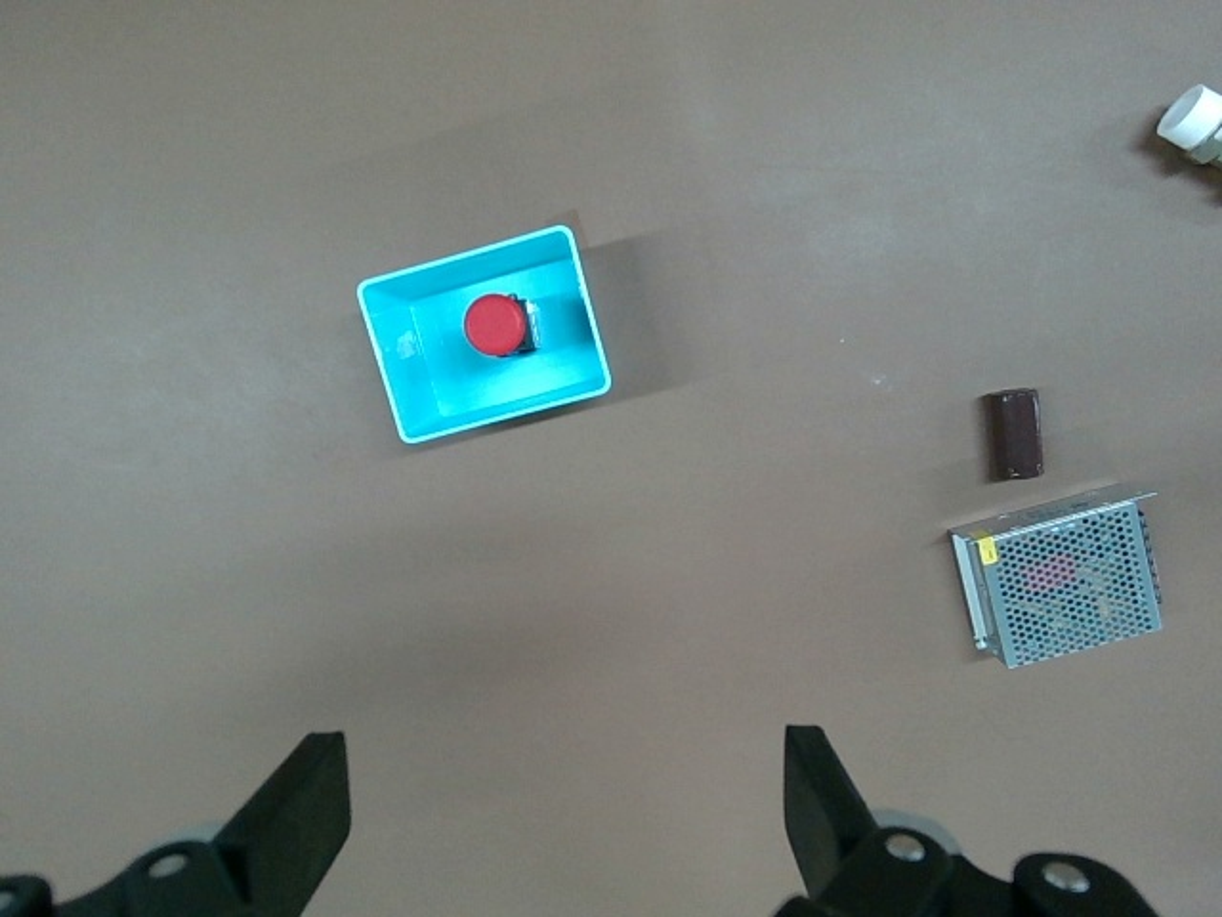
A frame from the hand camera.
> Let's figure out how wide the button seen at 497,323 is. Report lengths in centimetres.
4.2 cm
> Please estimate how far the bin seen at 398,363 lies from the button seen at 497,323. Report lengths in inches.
3.3 in
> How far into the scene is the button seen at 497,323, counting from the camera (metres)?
0.461 m
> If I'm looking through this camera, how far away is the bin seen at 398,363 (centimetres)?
49.7 cm
